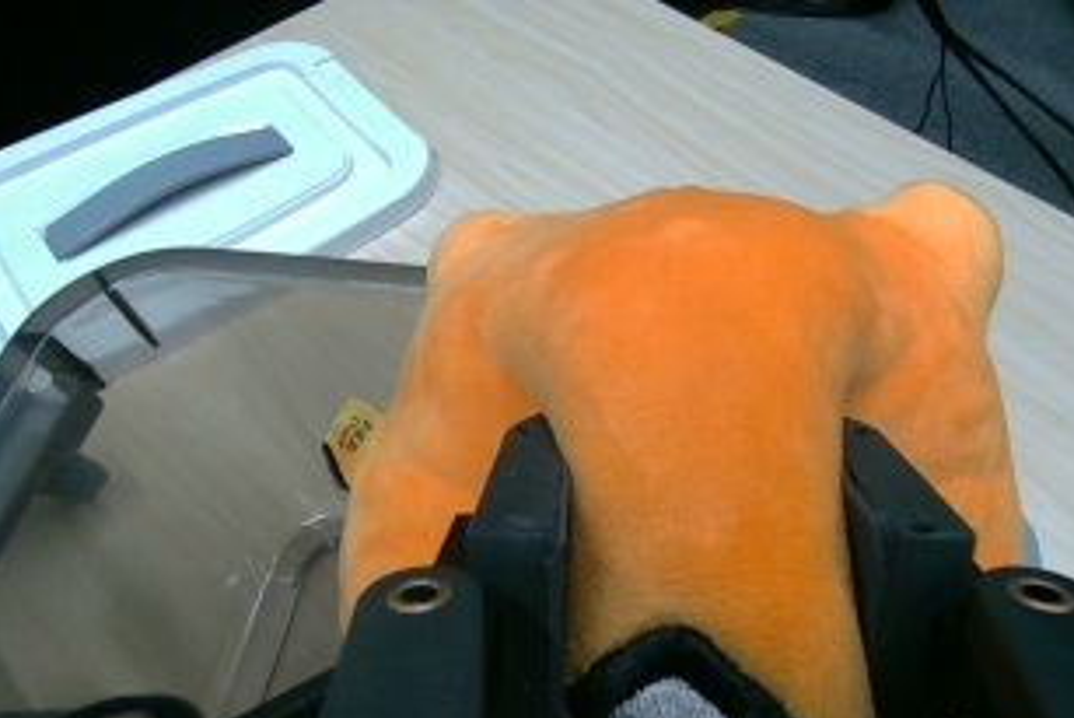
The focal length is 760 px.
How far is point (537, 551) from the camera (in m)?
0.072
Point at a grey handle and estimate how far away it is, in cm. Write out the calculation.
Location: (218, 155)
Edges: (45, 240), (273, 132)
Size in pixels = sqrt((273 - 45)^2 + (240 - 132)^2) = 252 px
Real size ≈ 12.3 cm
Depth = focal length * real size / size in pixels = 760 * 12.3 / 252 = 37.1 cm
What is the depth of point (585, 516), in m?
0.082
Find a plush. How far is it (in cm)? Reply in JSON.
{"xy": [690, 320], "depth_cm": 8.5}
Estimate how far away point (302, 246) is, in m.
0.375
